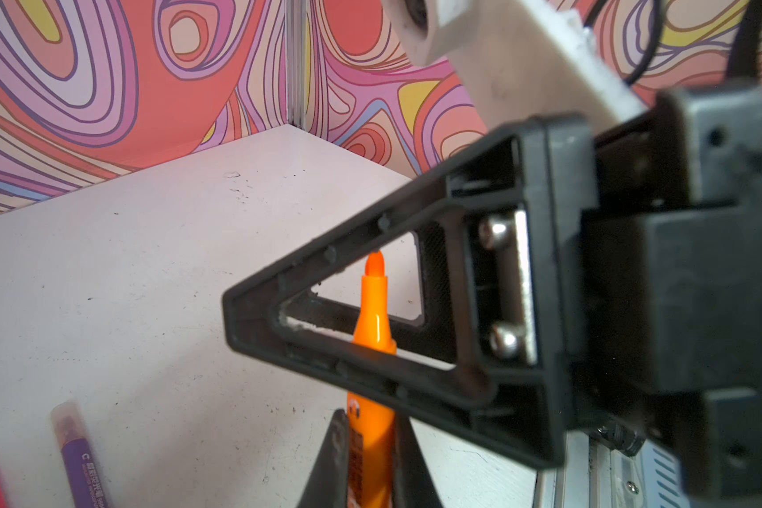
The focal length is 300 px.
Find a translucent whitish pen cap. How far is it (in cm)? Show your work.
Pixel: (67, 420)
Edge pixels: (61, 403), (72, 440)
Apparent size = sqrt((72 - 61)^2 + (440 - 403)^2) = 39 px
Actual size: about 3.3 cm
Depth = focal length * actual size / apparent size = 300 * 3.3 / 39 = 25.4 cm
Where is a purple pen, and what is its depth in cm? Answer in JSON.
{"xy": [81, 468], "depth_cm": 22.3}
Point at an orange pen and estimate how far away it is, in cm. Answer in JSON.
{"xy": [370, 416], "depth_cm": 8.2}
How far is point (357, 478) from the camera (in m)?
0.082
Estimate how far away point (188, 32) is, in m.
0.547
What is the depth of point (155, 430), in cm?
25.6
